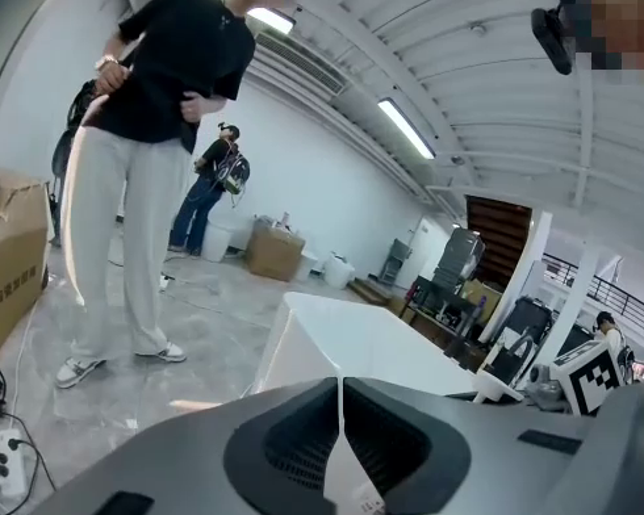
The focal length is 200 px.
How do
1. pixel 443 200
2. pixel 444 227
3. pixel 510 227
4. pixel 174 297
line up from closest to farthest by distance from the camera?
pixel 174 297 < pixel 510 227 < pixel 443 200 < pixel 444 227

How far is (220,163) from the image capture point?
1.95 metres

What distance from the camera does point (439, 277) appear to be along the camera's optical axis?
122.32 inches

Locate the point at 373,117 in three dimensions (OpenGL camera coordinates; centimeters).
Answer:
(79.5, 231.5, -287.5)

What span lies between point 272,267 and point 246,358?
5.200 ft

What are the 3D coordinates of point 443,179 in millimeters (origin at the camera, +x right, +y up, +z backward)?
(2264, 1550, -3294)

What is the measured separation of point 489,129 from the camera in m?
1.75

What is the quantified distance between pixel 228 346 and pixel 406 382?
1039 millimetres

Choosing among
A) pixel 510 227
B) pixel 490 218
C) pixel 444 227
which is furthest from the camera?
pixel 444 227

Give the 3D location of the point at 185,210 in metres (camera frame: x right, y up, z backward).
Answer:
(-1.537, 0.555, -2.041)

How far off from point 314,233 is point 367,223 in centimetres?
118.8

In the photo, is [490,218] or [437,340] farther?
[490,218]

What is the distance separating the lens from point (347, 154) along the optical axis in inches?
133.35

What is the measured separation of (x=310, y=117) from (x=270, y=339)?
3320 mm

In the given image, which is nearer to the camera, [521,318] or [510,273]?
[521,318]

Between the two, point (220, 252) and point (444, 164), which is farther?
point (444, 164)

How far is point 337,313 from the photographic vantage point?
0.92 m

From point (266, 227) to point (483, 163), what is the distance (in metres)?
3.33

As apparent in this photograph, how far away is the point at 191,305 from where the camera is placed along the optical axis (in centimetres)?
130.1

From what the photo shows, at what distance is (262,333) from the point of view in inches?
53.52

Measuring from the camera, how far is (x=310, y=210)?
3402 mm

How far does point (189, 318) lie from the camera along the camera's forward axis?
3.799ft

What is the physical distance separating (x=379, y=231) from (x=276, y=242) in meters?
2.55
